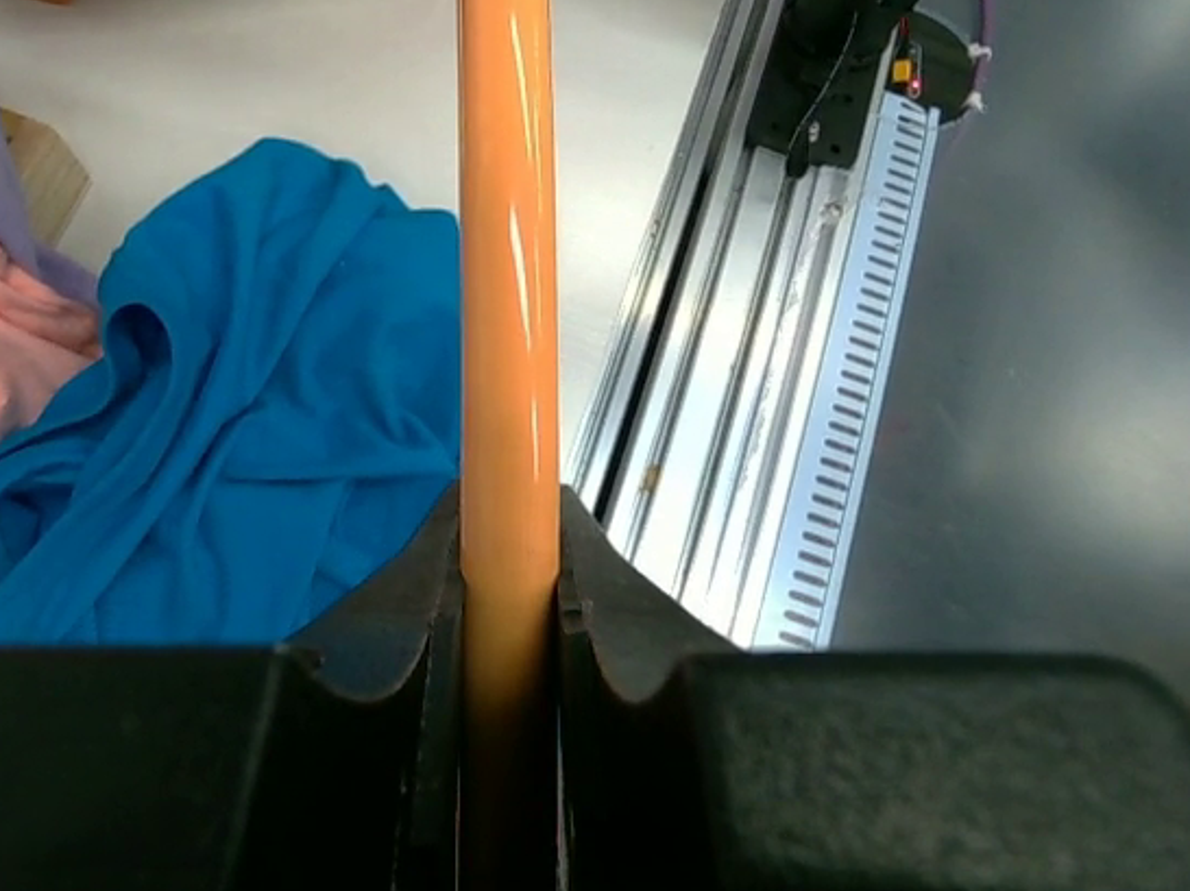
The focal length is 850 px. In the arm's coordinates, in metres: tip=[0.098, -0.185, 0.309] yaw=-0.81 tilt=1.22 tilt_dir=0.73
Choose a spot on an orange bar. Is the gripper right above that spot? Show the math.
Orange bar: pixel (506, 188)
Spot straight below the gripper: (517, 501)
Offset right in the image ≈ -0.007 m
Offset up in the image ≈ 0.023 m
Image right, in the arm's axes = (cos(yaw), sin(yaw)) = (cos(-0.81), sin(-0.81)) = (0.689, -0.724)
Image up, in the arm's axes = (-sin(yaw), cos(yaw)) = (0.724, 0.689)
Move = offset right · image right + offset up · image up = -0.007 · (0.689, -0.724) + 0.023 · (0.724, 0.689) = (0.012, 0.021) m
Target = tip + move = (0.098, -0.185) + (0.012, 0.021) = (0.110, -0.164) m
Length of the move = √(0.012² + 0.021²) = 0.024 m
Lined up (within 0.02 m)? 0.024 ≥ 0.02, so no
